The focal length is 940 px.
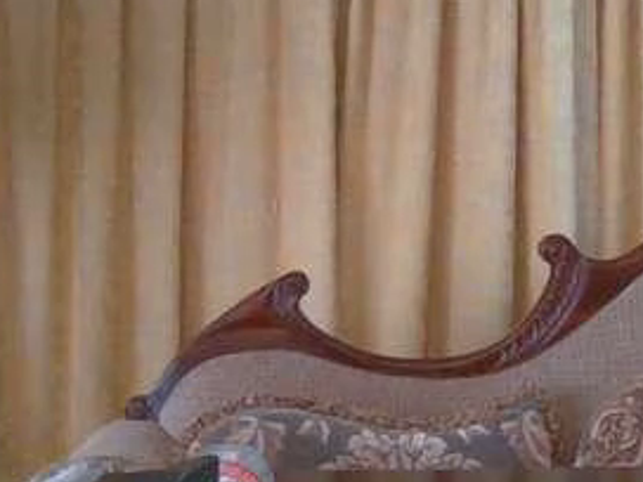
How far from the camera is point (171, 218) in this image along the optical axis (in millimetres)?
2475

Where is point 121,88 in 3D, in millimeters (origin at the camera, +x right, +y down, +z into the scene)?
(-514, -396, 2475)

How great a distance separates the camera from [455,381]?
1.91 metres

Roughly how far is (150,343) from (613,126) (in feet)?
4.52

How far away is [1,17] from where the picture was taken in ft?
8.09

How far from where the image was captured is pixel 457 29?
8.117 feet

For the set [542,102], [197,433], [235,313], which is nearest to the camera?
[197,433]

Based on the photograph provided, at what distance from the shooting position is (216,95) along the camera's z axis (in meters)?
2.49

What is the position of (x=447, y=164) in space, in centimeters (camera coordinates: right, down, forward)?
(34.1, -20.6, 248.5)

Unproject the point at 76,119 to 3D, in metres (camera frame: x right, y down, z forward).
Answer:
(-0.629, -0.315, 2.476)

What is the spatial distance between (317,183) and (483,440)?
945mm

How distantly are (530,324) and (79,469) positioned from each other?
37.34 inches

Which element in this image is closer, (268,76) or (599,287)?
(599,287)

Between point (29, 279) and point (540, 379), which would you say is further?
point (29, 279)

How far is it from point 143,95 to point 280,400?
1.07 meters

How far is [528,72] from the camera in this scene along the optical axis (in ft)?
8.06

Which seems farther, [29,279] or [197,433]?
[29,279]

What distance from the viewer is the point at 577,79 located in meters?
2.43

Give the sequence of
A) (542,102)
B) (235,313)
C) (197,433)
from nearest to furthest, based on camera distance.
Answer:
(197,433) → (235,313) → (542,102)

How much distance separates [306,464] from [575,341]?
652 mm

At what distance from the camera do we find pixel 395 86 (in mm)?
2475

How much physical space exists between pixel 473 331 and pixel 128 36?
118.9 cm

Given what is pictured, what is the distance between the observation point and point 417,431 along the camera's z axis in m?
1.75
